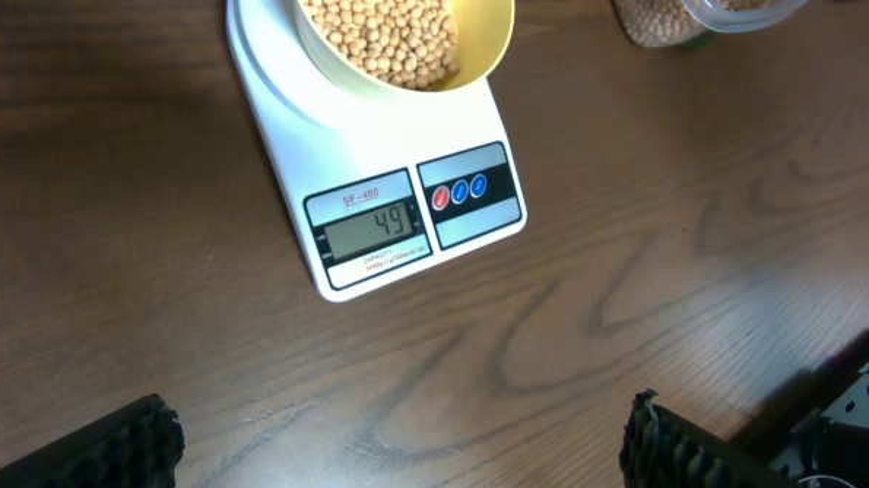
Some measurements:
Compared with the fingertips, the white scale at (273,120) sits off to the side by 0.07 metres left.
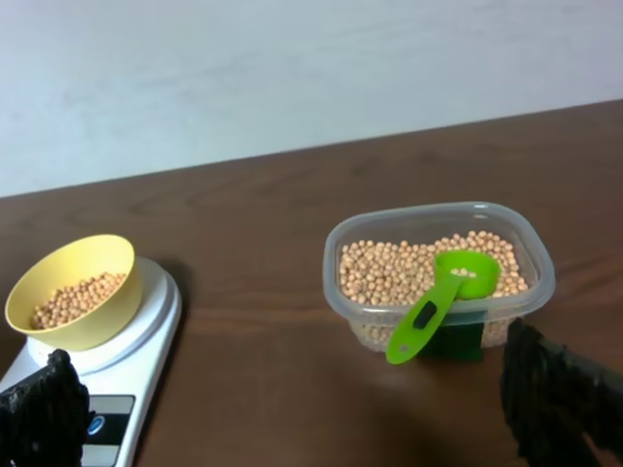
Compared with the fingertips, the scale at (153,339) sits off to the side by 0.11 metres left.
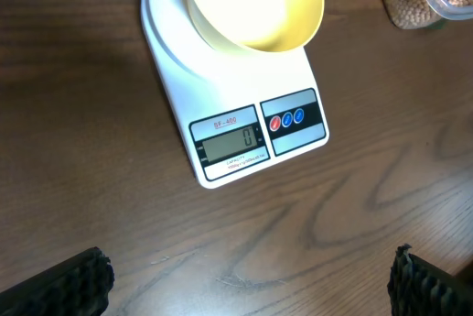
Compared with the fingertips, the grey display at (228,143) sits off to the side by 0.02 metres left.
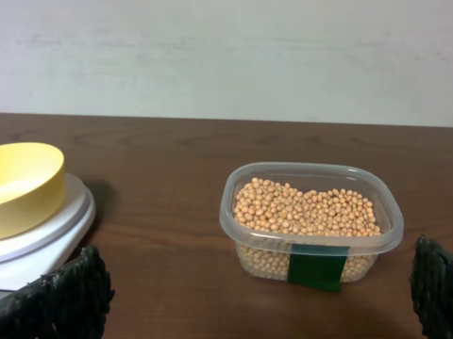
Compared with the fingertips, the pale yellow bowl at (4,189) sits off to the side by 0.27 metres left.
